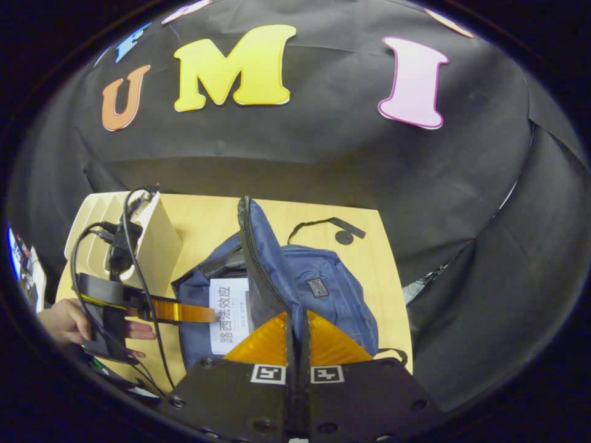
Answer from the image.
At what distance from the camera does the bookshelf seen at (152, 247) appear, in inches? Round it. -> Around 14 in
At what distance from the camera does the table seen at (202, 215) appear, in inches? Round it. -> Around 24 in
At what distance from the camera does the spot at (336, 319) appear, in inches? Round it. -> Around 13 in
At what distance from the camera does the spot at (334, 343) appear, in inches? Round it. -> Around 4 in
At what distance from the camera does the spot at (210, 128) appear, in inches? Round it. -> Around 20 in
